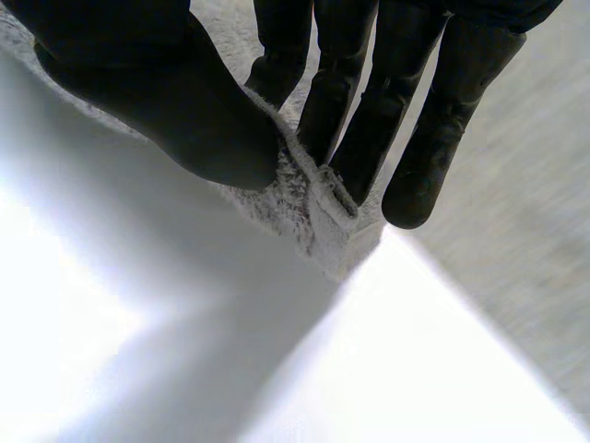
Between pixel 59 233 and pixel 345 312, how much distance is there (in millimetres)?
308

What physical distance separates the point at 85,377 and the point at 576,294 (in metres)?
0.601

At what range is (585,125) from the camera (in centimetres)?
46.3

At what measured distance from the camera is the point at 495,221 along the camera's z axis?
1.769 ft

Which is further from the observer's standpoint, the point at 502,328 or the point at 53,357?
the point at 502,328

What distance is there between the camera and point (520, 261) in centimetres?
52.8

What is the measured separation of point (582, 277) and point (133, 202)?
58.2 centimetres

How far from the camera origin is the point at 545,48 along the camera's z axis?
47.4cm

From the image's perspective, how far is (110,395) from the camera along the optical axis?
309 millimetres

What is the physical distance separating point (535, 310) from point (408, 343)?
242 millimetres

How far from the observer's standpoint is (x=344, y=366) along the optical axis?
0.377 meters

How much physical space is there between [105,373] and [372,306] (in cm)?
28.5

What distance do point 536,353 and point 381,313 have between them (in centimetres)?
29.1

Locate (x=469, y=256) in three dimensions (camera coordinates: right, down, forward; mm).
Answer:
(279, 59, 567)

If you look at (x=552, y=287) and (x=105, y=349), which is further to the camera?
(x=552, y=287)

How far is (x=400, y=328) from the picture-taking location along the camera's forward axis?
17.07 inches

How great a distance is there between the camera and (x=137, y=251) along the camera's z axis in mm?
369

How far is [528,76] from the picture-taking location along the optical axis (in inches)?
19.25

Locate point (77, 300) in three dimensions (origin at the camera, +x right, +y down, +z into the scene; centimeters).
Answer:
(-19.8, 7.6, 33.3)

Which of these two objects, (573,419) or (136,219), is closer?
(136,219)

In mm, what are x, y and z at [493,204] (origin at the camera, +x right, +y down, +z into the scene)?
(300, -21, 536)
